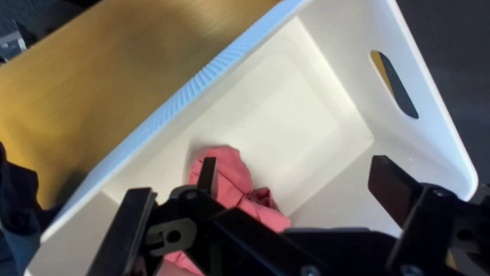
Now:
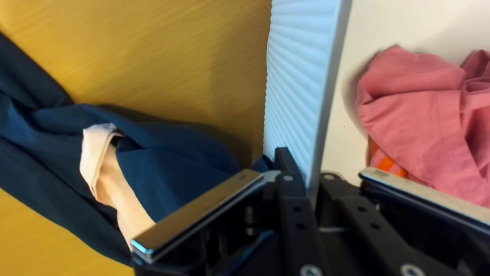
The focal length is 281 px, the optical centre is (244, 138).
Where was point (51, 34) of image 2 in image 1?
out of view
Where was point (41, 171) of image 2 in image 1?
out of view
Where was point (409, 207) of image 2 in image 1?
on the gripper
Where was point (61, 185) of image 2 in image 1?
out of view
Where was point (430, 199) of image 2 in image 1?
on the gripper
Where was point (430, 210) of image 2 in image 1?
on the gripper
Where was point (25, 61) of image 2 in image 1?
out of view
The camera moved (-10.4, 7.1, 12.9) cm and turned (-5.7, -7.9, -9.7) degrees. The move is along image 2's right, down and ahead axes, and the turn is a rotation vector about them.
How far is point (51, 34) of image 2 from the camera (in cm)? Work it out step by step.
Same point in image 1: out of view, so can't triangulate
Depth by eye ≈ 27.7 cm
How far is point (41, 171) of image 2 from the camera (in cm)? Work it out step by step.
Same point in image 1: out of view, so can't triangulate
Depth by eye ≈ 31.8 cm
